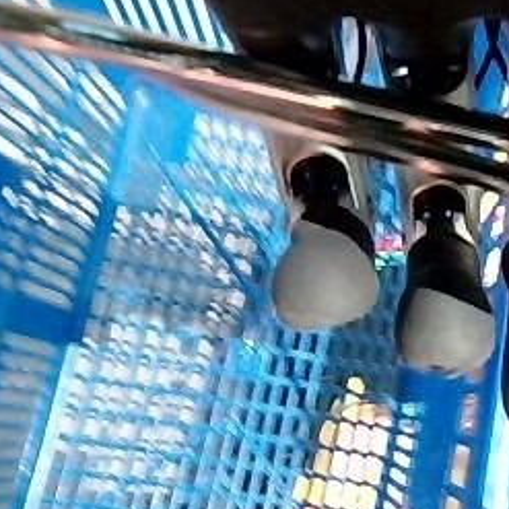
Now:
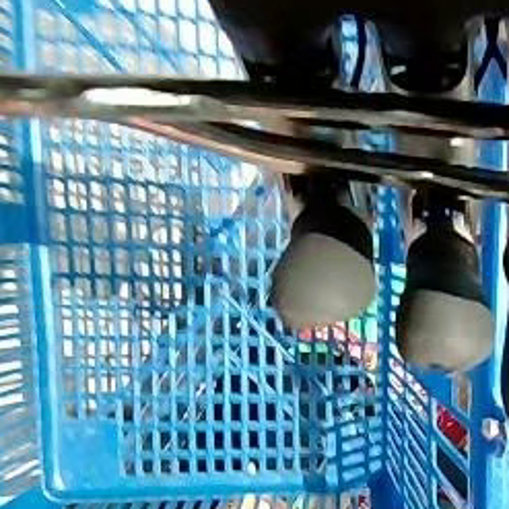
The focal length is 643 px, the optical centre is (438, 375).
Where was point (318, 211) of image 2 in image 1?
on the gripper
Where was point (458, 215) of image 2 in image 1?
on the gripper
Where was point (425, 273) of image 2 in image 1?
on the gripper
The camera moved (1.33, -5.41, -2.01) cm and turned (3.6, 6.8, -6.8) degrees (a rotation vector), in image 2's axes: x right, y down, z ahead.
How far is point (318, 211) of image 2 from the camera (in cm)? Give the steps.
Match in image 1: it moves with the camera, so can't triangulate
Depth ≈ 11.8 cm
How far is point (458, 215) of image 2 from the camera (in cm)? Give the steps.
Match in image 1: it moves with the camera, so can't triangulate
Depth ≈ 13.6 cm
